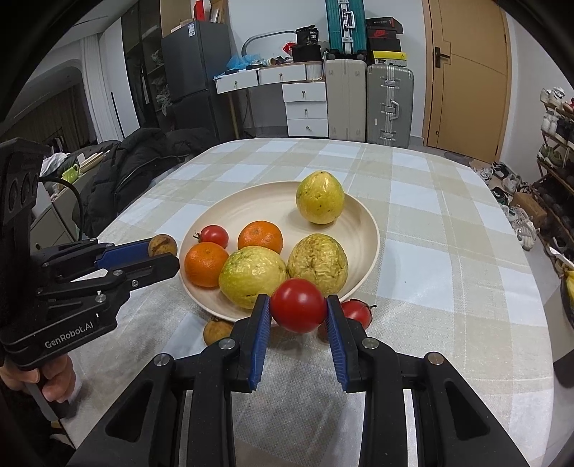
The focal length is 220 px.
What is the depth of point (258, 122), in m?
2.301
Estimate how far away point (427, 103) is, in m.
1.645
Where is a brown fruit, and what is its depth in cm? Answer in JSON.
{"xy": [162, 244], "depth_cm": 16.9}
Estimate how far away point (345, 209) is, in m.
0.277
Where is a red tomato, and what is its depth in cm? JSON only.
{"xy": [297, 305], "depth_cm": 11.1}
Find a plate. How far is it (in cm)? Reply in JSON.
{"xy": [269, 201], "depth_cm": 31.5}
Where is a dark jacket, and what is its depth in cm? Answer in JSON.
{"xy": [134, 161], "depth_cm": 65.3}
